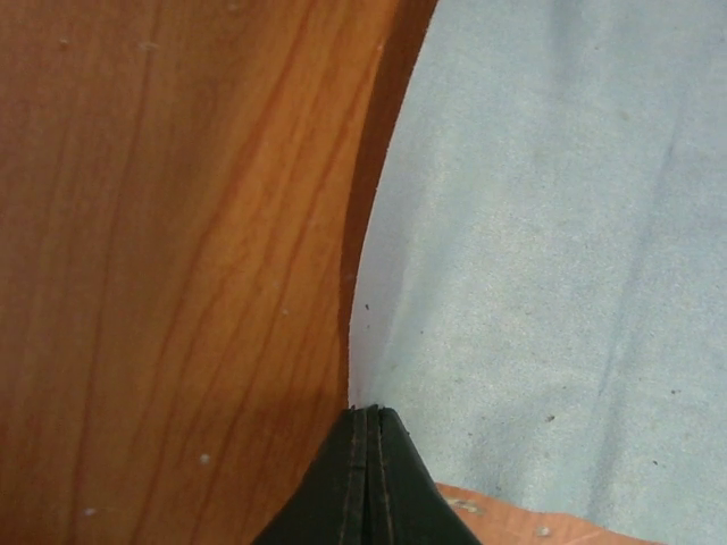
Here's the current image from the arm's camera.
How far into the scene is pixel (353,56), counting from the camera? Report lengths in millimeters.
I'd say 101 millimeters.
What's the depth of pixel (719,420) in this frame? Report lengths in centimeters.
About 10.0 centimeters from the camera.
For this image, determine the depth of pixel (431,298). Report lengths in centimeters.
Approximately 9.6 centimeters.
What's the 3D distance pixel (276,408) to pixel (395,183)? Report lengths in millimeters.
~57 millimeters
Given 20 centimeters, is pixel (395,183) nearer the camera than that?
Yes
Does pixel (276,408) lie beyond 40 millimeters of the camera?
Yes
